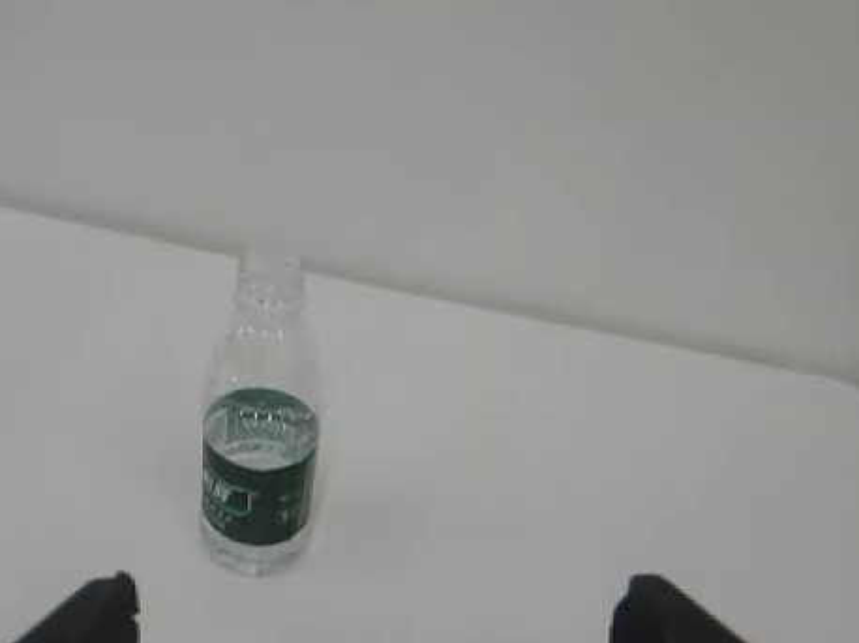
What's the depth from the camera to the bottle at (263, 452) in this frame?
43.5 cm.

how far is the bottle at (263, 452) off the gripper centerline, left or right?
4.6 cm to the left.

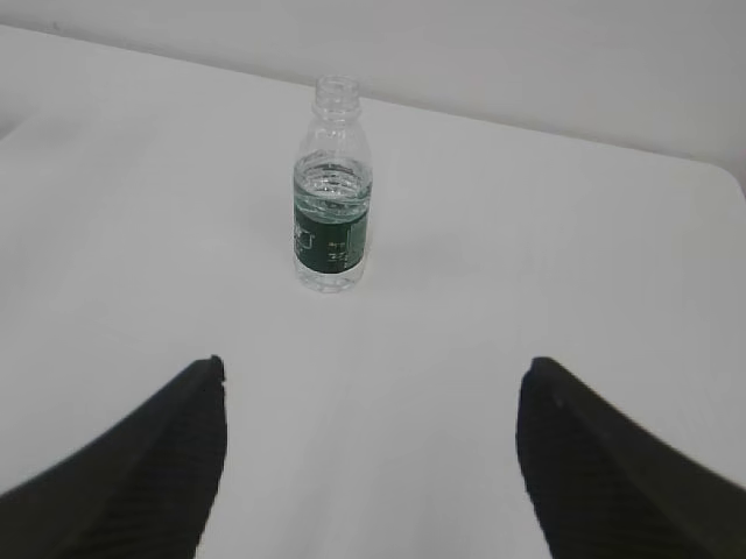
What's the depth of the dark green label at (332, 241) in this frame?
43.2 cm.

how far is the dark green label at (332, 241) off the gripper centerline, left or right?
2.3 cm to the left.

